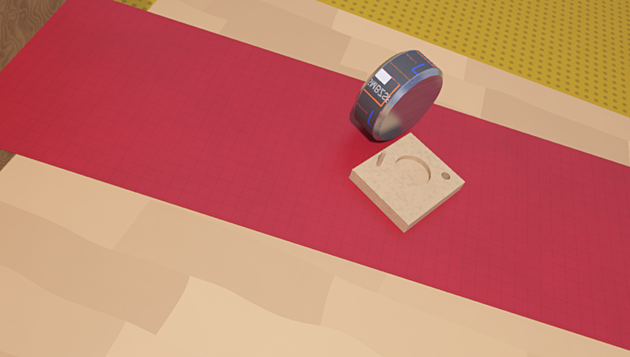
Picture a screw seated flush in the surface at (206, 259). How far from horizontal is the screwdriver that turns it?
90°
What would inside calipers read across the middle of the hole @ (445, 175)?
9 mm
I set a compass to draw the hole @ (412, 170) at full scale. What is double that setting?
34 mm
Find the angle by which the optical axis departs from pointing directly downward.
38°
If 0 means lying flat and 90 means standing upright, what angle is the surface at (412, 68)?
8°
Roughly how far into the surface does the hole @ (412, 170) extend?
6 mm
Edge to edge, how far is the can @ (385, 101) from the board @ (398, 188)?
7 mm
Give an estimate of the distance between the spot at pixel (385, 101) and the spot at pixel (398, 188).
76 mm
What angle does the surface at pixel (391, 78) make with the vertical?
55°
